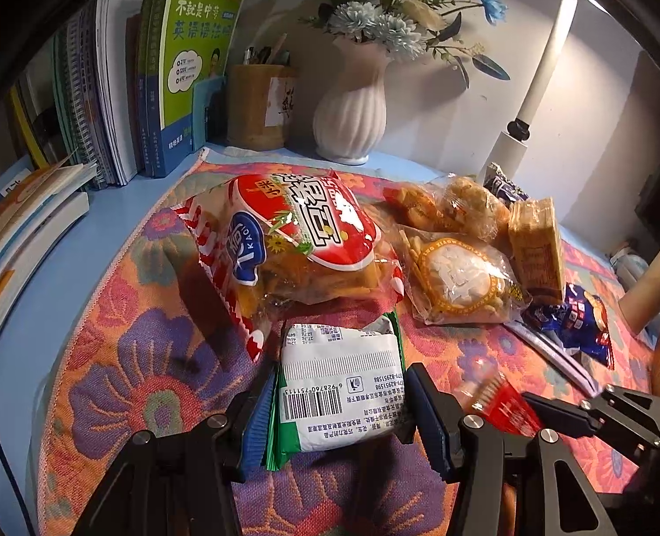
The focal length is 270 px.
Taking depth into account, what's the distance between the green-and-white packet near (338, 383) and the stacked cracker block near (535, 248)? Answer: Around 6.3 in.
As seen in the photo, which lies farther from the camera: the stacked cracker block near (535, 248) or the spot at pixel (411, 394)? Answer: I'd go with the stacked cracker block near (535, 248).
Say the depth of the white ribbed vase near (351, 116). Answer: 11.3 in or so.
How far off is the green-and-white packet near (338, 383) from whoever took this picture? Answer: Roughly 3.9 in from the viewpoint.
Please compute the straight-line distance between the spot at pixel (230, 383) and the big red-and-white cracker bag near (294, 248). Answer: It comes to 2.7 in.
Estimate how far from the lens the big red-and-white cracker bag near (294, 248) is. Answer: 4.1 in.
